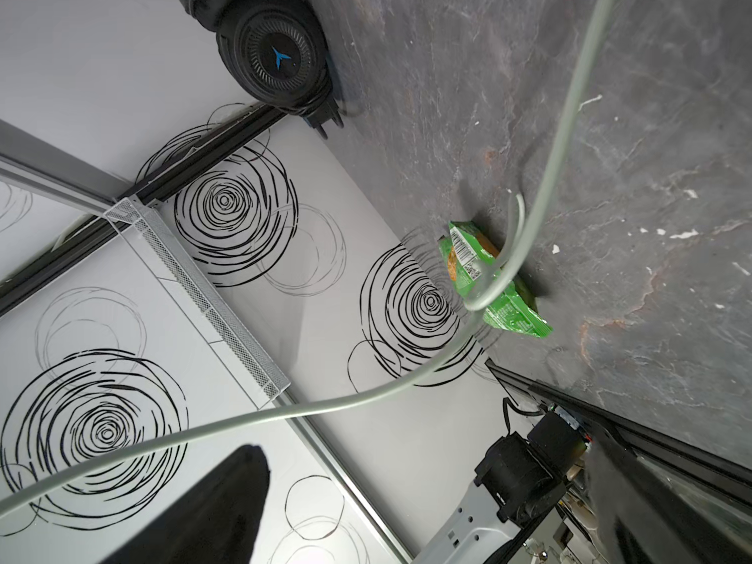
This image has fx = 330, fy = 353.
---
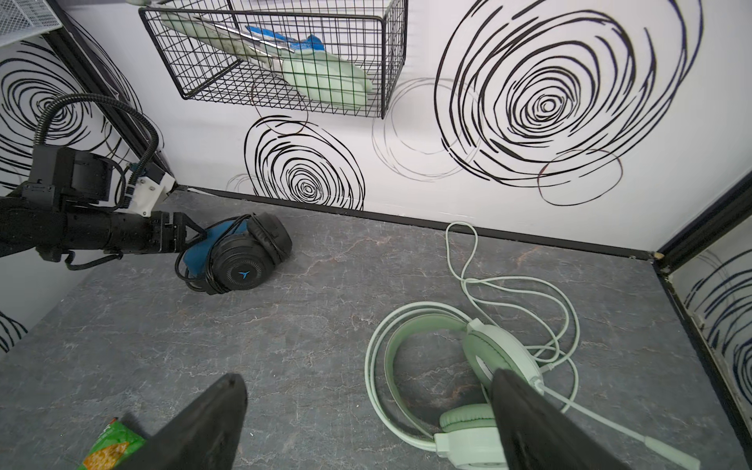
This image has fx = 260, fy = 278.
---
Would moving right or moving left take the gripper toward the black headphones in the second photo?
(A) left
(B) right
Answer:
(A) left
